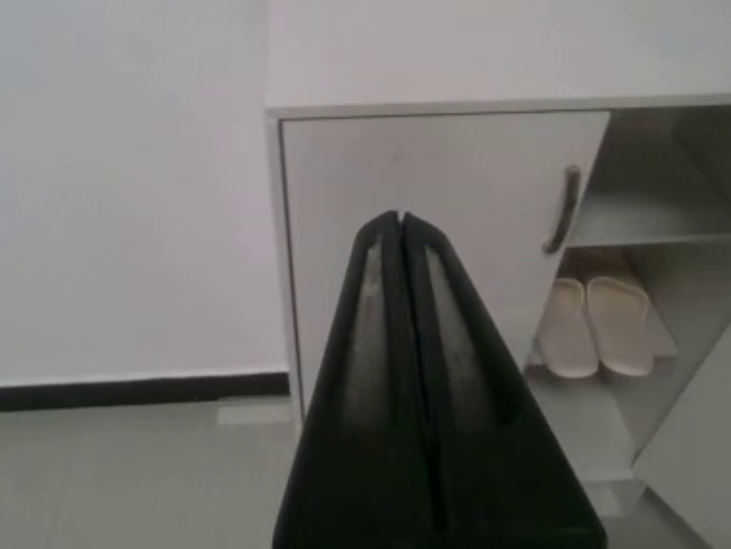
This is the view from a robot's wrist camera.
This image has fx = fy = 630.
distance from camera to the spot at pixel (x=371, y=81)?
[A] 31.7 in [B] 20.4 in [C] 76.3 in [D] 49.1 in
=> B
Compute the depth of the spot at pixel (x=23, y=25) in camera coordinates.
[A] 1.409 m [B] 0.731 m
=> B
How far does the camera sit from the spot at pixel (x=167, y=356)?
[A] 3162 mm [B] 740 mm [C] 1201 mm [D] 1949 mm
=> C
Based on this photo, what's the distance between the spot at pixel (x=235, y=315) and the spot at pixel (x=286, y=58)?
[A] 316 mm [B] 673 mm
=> B
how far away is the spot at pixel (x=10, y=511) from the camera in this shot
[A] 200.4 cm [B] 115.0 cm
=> B
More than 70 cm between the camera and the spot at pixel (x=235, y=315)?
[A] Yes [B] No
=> A
